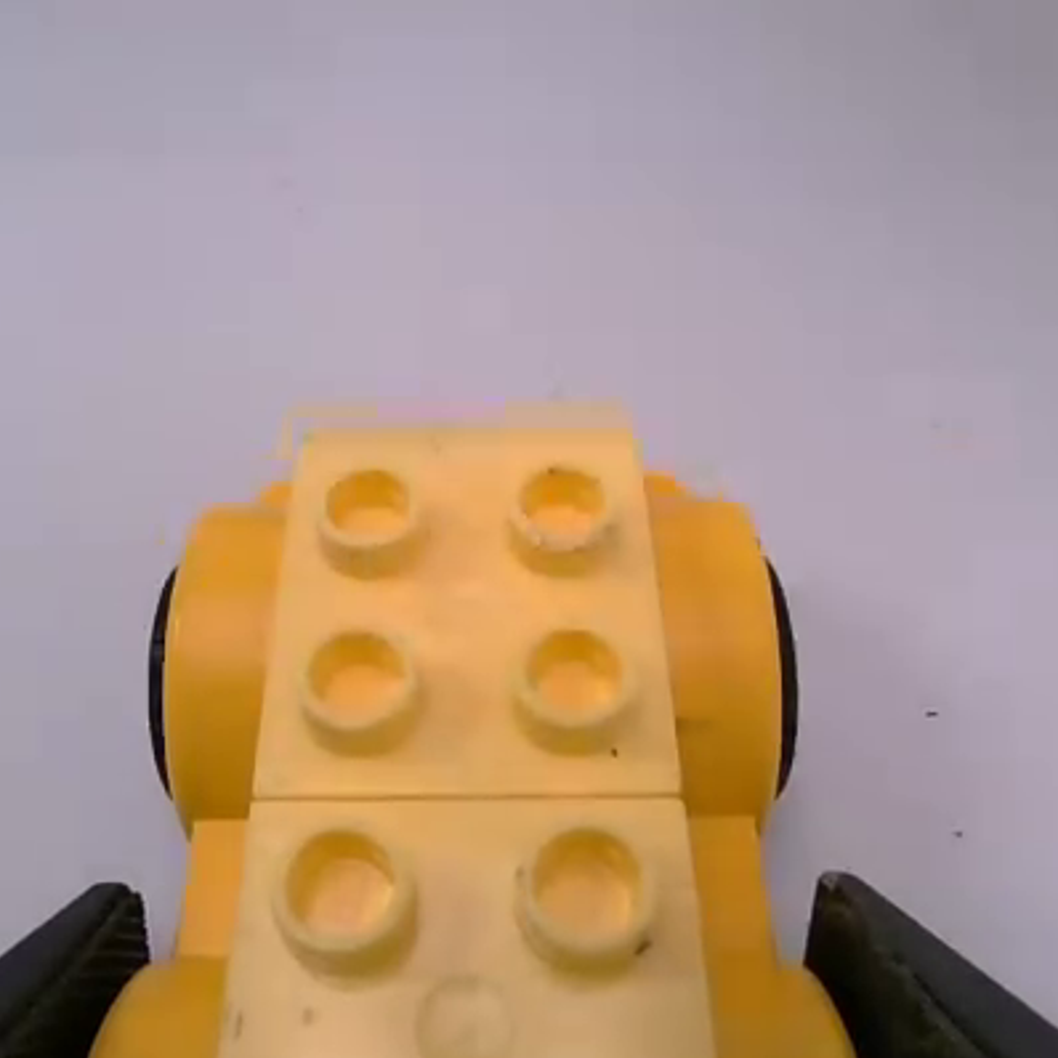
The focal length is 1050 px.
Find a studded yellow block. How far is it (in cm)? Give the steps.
Position in the image: (466, 982)
Edges: (227, 990), (705, 990)
Apparent size = 705 - 227 = 478 px
Actual size ≈ 3.3 cm
Depth = focal length × actual size / apparent size = 1050 × 3.3 / 478 = 7.2 cm
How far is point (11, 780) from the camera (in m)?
0.120
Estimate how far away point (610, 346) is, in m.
0.161
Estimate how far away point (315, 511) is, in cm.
8.9
